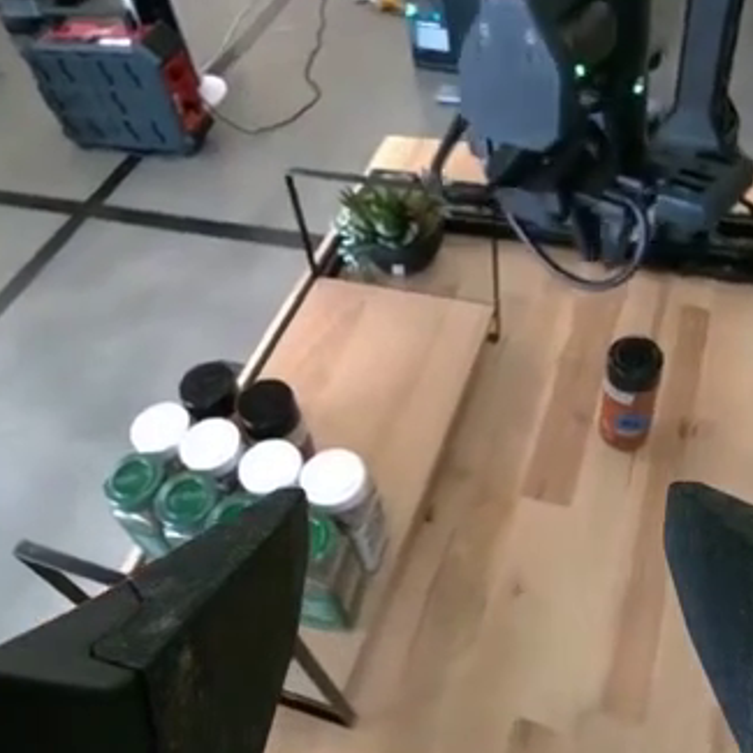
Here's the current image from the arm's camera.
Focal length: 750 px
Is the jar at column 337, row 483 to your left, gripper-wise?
yes
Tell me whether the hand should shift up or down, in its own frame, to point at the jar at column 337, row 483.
You'd move down.
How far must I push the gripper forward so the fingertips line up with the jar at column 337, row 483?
36 centimetres from the fingertips.
